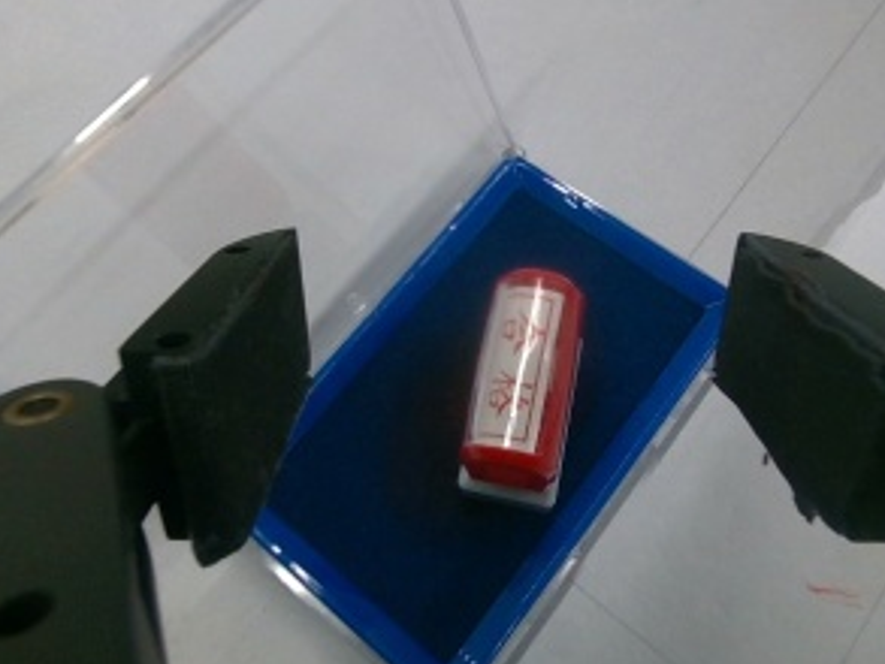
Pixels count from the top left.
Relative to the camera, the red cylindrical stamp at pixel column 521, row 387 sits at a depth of 0.145 m.
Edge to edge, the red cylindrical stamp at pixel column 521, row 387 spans 0.022 m.
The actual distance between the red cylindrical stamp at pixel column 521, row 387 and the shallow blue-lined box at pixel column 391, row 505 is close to 0.051 m.
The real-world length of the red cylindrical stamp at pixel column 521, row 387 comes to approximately 0.054 m.
